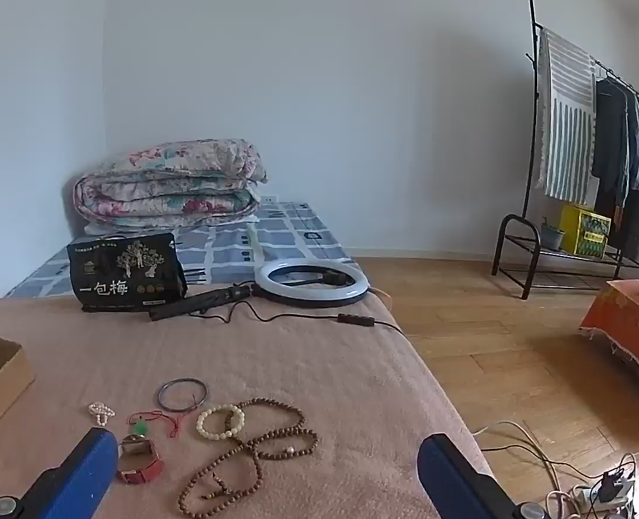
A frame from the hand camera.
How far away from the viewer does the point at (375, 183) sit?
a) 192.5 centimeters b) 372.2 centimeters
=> a
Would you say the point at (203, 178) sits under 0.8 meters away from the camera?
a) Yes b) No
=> b
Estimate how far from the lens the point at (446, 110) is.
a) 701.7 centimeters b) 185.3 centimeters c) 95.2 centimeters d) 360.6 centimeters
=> b
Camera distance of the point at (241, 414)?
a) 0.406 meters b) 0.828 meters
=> a
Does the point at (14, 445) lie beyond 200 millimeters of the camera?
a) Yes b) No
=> a
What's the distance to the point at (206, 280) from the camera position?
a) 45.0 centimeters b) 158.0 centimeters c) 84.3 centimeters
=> c
